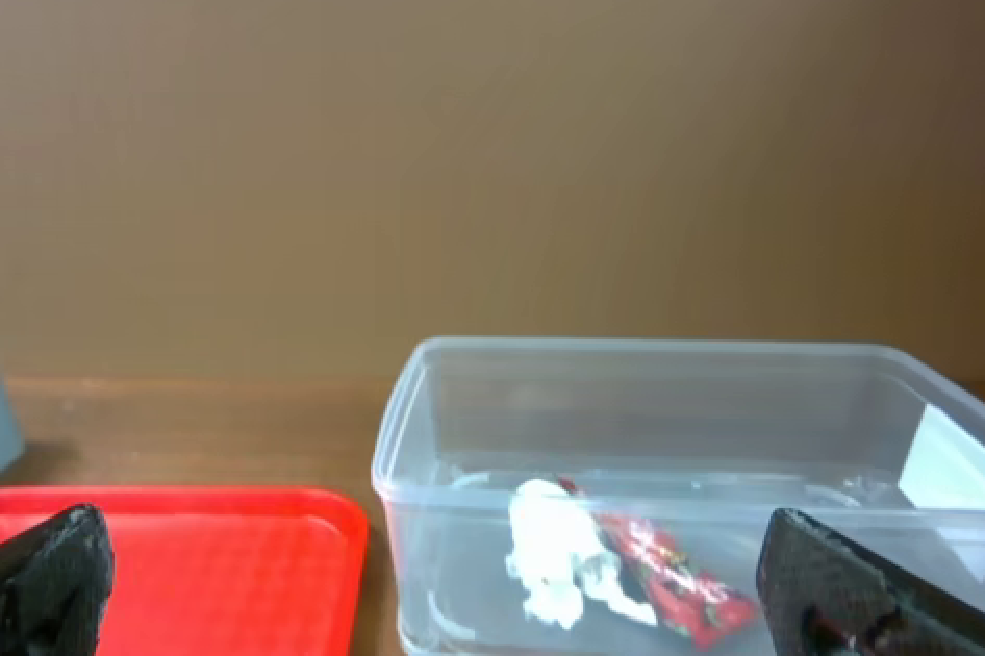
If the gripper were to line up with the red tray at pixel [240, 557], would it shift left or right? left
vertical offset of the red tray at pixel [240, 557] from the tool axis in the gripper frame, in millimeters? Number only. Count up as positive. -247
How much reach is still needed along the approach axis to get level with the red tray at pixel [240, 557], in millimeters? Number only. 235
